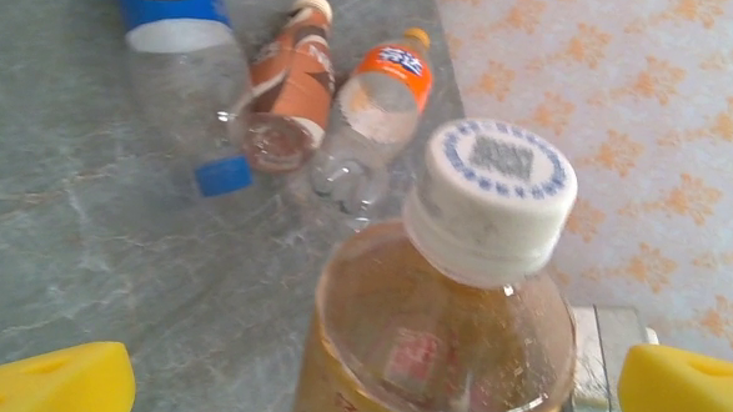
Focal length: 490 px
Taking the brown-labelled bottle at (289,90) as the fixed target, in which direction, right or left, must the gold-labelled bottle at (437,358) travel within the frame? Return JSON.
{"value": "left"}

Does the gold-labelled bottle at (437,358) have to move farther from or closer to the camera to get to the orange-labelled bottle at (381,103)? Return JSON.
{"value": "farther"}

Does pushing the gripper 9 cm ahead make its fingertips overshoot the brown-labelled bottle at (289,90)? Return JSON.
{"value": false}

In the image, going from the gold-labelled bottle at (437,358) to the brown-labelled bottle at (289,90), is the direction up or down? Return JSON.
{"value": "up"}

